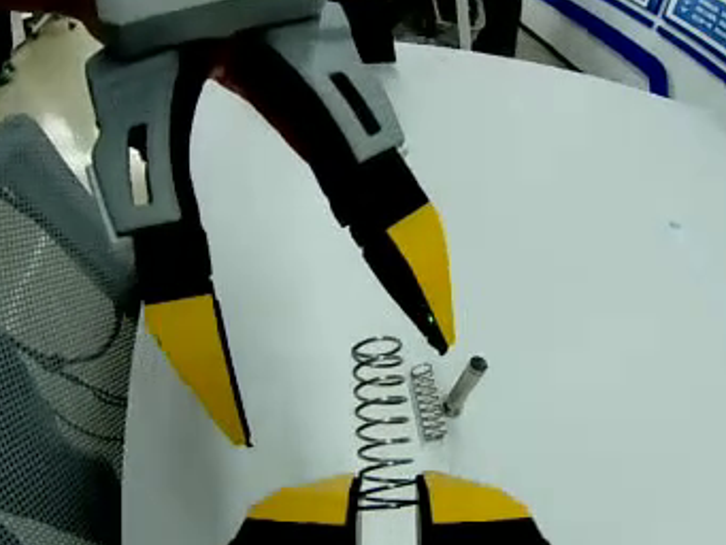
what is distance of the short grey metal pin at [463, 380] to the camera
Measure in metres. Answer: Depth: 0.258 metres.
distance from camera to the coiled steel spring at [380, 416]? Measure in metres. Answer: 0.281 metres.
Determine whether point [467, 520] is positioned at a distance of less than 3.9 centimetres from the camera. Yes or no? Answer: no
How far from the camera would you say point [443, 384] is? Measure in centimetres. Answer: Around 30.3 centimetres.
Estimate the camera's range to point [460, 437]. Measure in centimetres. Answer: It's roughly 27.7 centimetres from the lens.
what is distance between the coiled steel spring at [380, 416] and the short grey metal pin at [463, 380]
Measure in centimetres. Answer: roughly 6.1 centimetres
